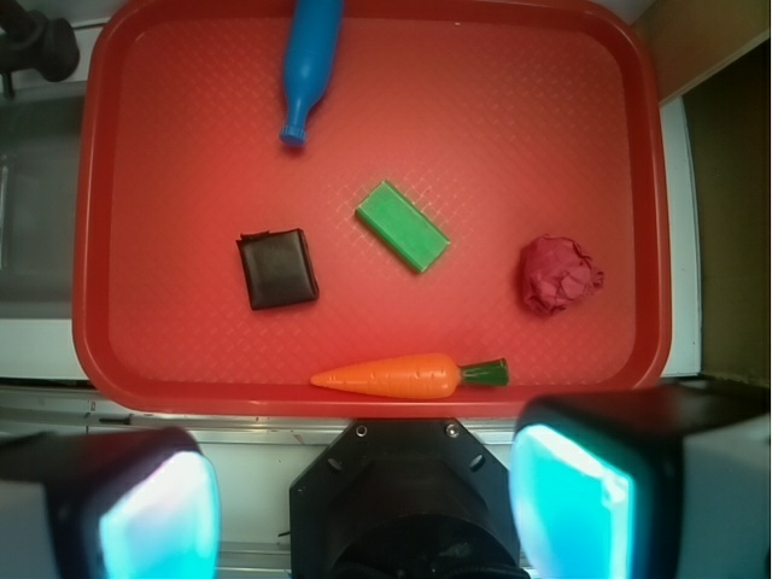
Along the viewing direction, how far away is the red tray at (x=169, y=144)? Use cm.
26.6 cm
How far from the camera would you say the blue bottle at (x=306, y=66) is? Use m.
0.248 m
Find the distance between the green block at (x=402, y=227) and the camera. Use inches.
10.1 in
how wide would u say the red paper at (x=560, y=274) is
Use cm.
4.6 cm
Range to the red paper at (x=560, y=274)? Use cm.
23.3 cm
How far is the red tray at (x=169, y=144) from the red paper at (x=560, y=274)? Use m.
0.268 m
